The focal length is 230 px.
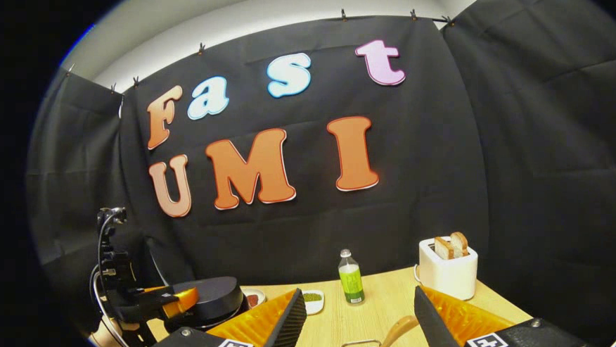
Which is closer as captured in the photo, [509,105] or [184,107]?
[509,105]

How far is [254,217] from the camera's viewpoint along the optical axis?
2.912ft

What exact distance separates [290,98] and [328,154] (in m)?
0.305

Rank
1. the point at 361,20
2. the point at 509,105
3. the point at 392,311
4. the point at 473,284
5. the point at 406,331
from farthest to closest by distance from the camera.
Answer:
the point at 361,20, the point at 509,105, the point at 392,311, the point at 473,284, the point at 406,331

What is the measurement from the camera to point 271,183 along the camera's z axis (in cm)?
87.1

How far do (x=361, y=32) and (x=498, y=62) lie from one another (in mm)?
634

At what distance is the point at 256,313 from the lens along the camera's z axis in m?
0.106

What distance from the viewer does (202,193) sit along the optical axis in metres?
0.927

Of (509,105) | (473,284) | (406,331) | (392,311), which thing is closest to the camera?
(406,331)

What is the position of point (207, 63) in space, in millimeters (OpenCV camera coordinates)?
(-560, -643, 958)

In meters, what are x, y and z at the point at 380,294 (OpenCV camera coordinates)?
(0.216, 0.442, 0.595)

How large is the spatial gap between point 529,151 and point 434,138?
0.393m

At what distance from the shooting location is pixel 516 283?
48.7 centimetres

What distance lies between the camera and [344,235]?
837 millimetres

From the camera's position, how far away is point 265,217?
88.0 cm

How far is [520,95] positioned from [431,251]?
0.733 meters

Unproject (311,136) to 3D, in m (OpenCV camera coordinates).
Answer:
(0.009, -0.159, 0.856)

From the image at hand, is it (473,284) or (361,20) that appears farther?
(361,20)

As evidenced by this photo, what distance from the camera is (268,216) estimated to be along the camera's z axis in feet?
2.882

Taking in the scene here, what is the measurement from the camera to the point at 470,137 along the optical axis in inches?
29.95

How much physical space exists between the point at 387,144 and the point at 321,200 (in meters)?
0.355

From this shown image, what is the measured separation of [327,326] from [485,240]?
0.815 m
